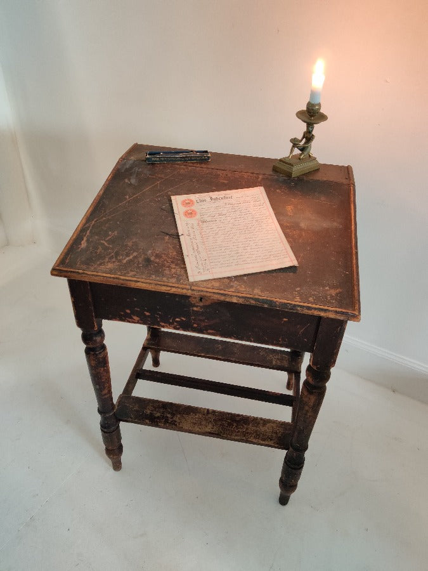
What's the camera depth reading for the brass candlestick seen at (302, 144)? Answer: Approximately 172 centimeters
Tell me the width of the brass candlestick seen at (302, 144) in the real world. Answer: Approximately 9 centimeters
Not the length, the width: how wide is the wooden desk seen at (224, 307)? Answer: Approximately 64 centimeters
Does the document seen at (229, 233) fit in 11 centimeters of space side to side? (yes/no) Answer: No
What's the candlestick figure seen at (304, 145)'s width? Answer: Approximately 5 centimeters
Estimate the physical length of the lit candle seen at (317, 82) from the picture. Answer: Approximately 10 centimeters
